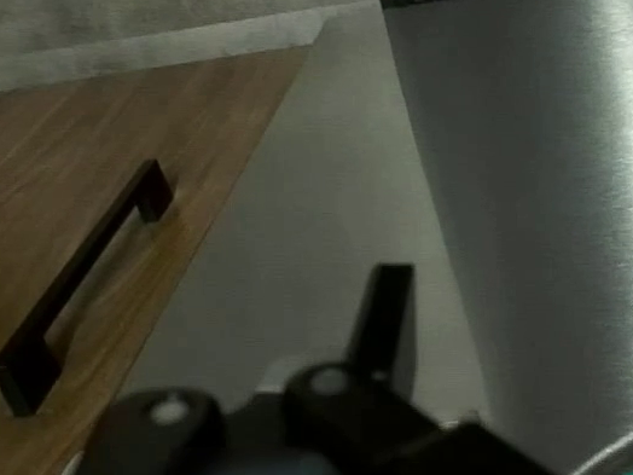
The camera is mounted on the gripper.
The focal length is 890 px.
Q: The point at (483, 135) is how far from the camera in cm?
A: approx. 58.5 centimeters
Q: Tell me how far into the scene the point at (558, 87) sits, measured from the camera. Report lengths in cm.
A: approx. 62.6 centimeters
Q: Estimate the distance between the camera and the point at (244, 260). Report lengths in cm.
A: approx. 52.3 centimeters
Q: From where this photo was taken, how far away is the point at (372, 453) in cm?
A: approx. 9.8 centimeters
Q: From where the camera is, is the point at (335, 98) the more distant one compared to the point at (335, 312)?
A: yes
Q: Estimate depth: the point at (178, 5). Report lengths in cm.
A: approx. 100.5 centimeters
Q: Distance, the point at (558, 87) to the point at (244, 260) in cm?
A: approx. 26.8 centimeters
